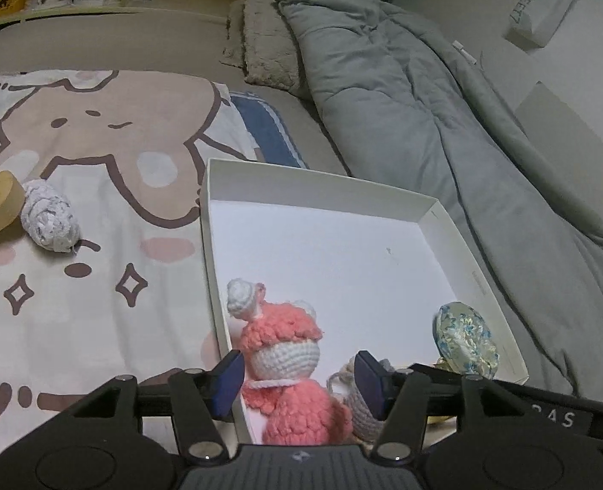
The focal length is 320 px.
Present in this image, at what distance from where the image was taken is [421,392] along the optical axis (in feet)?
0.27

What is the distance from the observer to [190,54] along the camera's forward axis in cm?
61.4

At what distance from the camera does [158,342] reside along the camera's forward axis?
200 mm

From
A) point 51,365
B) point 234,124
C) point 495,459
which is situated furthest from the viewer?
point 234,124

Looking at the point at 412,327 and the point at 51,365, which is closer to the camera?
the point at 51,365

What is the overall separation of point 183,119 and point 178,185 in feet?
0.44

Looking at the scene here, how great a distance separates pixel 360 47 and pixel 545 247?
0.53 metres

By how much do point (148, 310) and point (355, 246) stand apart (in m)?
0.23

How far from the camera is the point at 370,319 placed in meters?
0.29

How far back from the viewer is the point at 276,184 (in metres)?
0.32

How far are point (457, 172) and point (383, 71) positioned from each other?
0.986ft

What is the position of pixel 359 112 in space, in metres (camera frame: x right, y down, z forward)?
(0.100, -0.234, 0.518)

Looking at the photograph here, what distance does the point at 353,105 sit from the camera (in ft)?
1.74

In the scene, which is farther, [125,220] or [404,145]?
[404,145]

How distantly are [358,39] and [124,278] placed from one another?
2.202 ft

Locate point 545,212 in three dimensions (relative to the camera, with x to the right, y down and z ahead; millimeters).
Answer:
(406, -68, 416)

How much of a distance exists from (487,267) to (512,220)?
0.255 ft

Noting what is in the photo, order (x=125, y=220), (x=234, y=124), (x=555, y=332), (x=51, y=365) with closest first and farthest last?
(x=51, y=365)
(x=125, y=220)
(x=555, y=332)
(x=234, y=124)

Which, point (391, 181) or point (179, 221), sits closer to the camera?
point (179, 221)

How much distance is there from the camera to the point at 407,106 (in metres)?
0.55

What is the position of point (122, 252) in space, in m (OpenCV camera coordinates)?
(-0.147, 0.002, 0.233)

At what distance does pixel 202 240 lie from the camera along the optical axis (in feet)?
0.92

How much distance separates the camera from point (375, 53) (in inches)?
23.35
